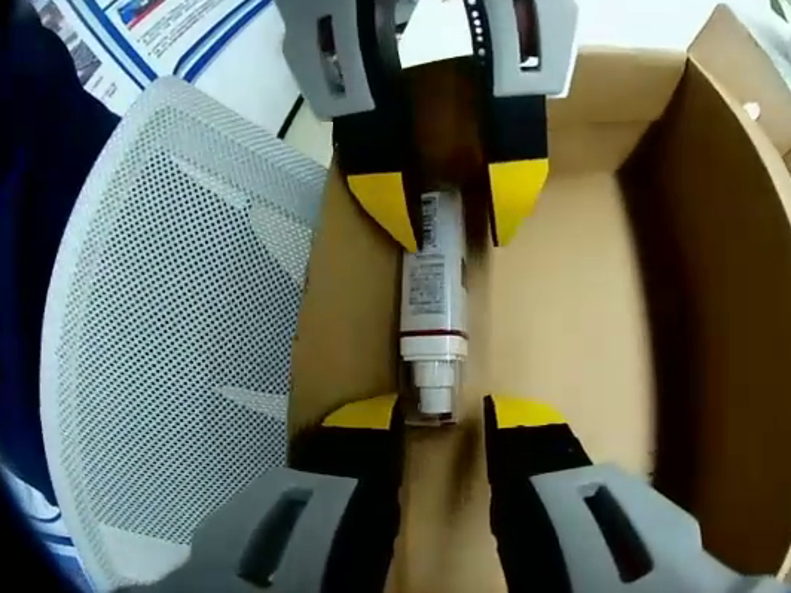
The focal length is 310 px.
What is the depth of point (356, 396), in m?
0.103
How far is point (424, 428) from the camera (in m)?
0.139
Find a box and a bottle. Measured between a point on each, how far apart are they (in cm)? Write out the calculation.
Box: pixel (656, 305), depth ≈ 13.2 cm
Bottle: pixel (434, 271), depth ≈ 13.6 cm
Offset across the image ≈ 11.5 cm
Depth offset = 13.6 - 13.2 = 0.4 cm
Straight-line distance = sqrt(offset across the image^2 + depth offset^2) = sqrt(11.5^2 + 0.4^2) = 11.5 cm
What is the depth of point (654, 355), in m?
0.123
